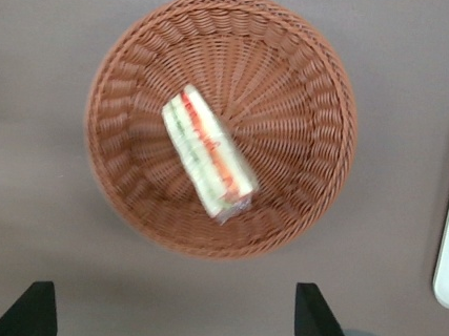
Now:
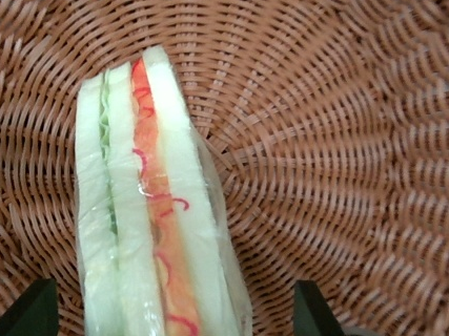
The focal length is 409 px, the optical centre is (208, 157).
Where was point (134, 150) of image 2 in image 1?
[194, 130]
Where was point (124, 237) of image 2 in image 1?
[201, 160]
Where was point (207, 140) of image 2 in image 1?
[222, 115]
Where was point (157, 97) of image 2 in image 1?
[195, 106]
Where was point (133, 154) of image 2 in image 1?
[194, 131]
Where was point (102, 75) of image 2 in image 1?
[169, 102]
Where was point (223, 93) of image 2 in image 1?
[222, 92]
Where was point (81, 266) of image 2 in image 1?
[189, 174]
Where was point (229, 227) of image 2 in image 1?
[243, 151]
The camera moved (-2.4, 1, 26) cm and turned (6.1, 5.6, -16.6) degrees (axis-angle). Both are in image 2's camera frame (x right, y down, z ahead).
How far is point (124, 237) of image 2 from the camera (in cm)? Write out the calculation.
Same point in image 1: (201, 160)
Lens distortion: small
Without the rotation = (201, 160) rotated by (-6.1, -5.6, 16.6) degrees = (154, 195)
Shift in y = 195 - 237 = -42 px
Pixels from centre = 195 - 157 = 38 px
Depth = (focal length · move down - pixels from centre · move ahead) / shift = (409 · 1 - 38 · 26) / (-42) = (409 - 988) / (-42) = -579 / (-42) = 13.8 cm
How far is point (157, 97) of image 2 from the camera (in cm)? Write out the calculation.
Same point in image 1: (195, 106)
Lens distortion: small
Without the rotation = (195, 106) rotated by (-6.1, -5.6, 16.6) degrees = (164, 142)
Shift in y = 142 - 97 = 45 px
Pixels from centre = 142 - 157 = -15 px
Depth = (focal length · move down - pixels from centre · move ahead) / shift = (409 · 1 - (-15) · 26) / 45 = (409 - (-390)) / 45 = 799 / 45 = 17.8 cm
